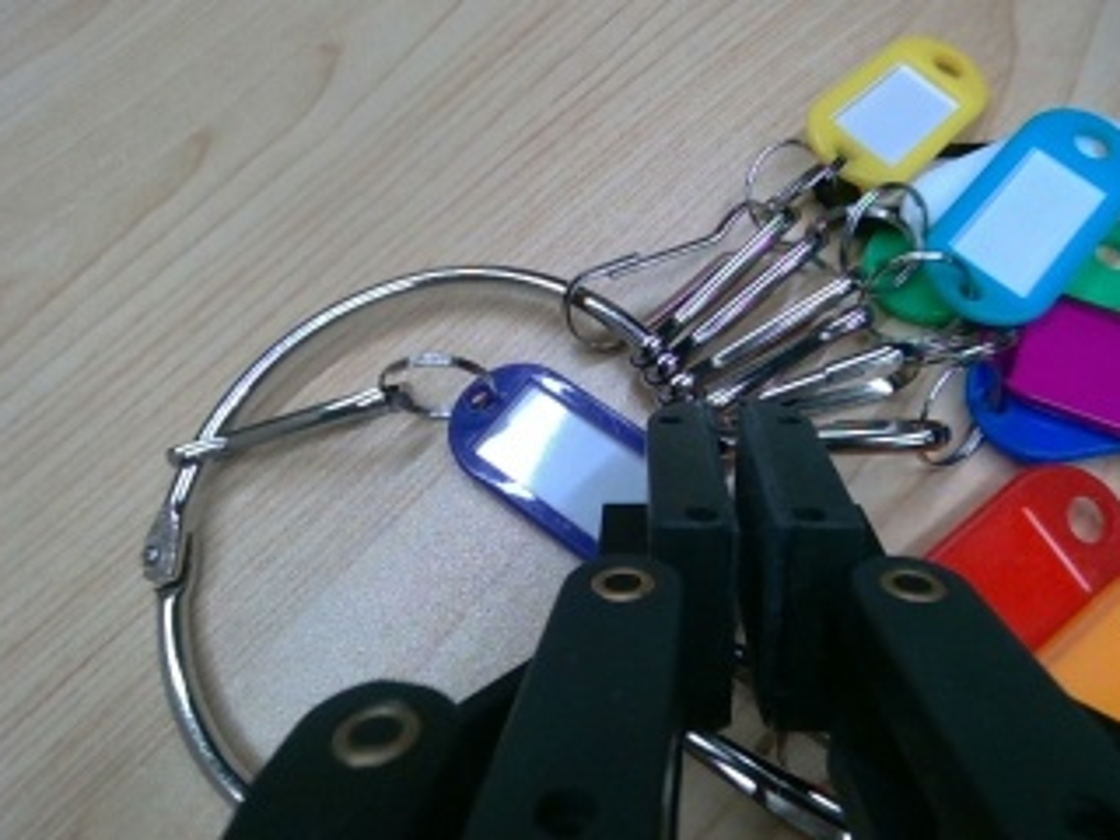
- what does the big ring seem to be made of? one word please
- metal
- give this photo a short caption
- gripper over a ring of colourful key tags
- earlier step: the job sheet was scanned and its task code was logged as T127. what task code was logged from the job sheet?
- T127
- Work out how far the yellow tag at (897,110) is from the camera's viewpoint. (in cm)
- 13.6 centimetres
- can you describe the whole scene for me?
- a big silver ring with lots of colourful key tags clipped to it is lying on a pale wood-grain surface. most of the tags are bunched up on the right, while a dark blue one sits off by itself inside the ring. a black gripper reaches in from the bottom of the view.
